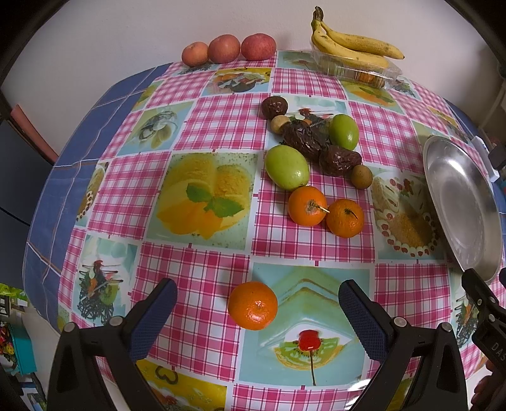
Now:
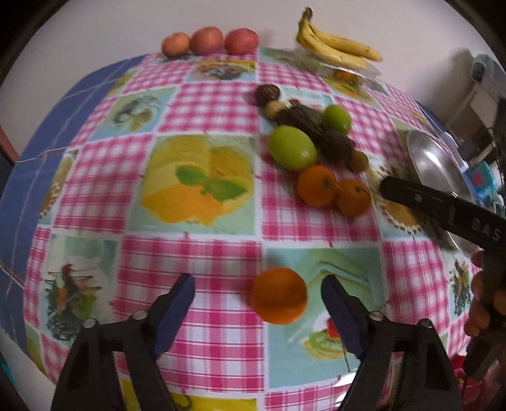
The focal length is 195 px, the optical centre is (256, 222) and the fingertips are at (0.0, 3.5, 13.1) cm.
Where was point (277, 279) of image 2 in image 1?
[249, 292]
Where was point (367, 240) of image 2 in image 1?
[358, 261]
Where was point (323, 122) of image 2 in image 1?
[329, 134]
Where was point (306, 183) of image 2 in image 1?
[295, 204]
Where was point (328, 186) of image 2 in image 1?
[313, 208]
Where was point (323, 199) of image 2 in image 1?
[310, 220]
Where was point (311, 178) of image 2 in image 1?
[299, 200]
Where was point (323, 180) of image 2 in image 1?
[308, 203]
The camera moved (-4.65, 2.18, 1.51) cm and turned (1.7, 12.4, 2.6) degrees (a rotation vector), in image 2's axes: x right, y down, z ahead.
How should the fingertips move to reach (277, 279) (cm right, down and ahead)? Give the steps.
Match in image 1: (249, 292)
Lens distortion: small
With the camera's turn undone = (249, 292) rotated by (-1.7, -12.4, -2.6) degrees = (209, 302)
Shift in x = 209 - 277 = -68 px
Pixels from centre = 209 - 256 = -47 px
Depth = (focal length * move right - pixels from centre * move ahead) / shift = (195 * (-4.65) - (-47) * 1.51) / (-68) = (-906.75 - (-70.97)) / (-68) = -835.78 / (-68) = 12.3 cm
Right of the camera = (x - centre x) * depth / focal length = (277 - 256) * 12.3 / 195 = 1.3 cm
Down from the camera = (y - centre y) * depth / focal length = (279 - 222) * 12.3 / 195 = 3.6 cm
Offset = (right, down, depth) - fingertips = (1.3, 3.6, 12.3) - (0.0, 3.5, 13.1) = (1.3, 0.1, -0.8) cm
Between the fingers? yes
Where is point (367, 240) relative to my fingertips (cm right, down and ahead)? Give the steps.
Match in image 1: (358, 261)
Lens distortion: large, but it mostly cancels out here
With the camera's turn undone = (358, 261) rotated by (-1.7, -12.4, -2.6) degrees = (311, 260)
Shift in x = 311 - 367 = -56 px
Pixels from centre = 311 - 256 = 55 px
Depth = (focal length * move right - pixels from centre * move ahead) / shift = (195 * (-4.65) - 55 * 1.51) / (-56) = (-906.75 - 83.05) / (-56) = -989.8 / (-56) = 17.7 cm
Right of the camera: about 11.5 cm
Down from the camera: about 1.8 cm
Offset = (right, down, depth) - fingertips = (11.5, 1.8, 17.7) - (0.0, 3.5, 13.1) = (11.5, -1.7, 4.6) cm
Between the fingers? no
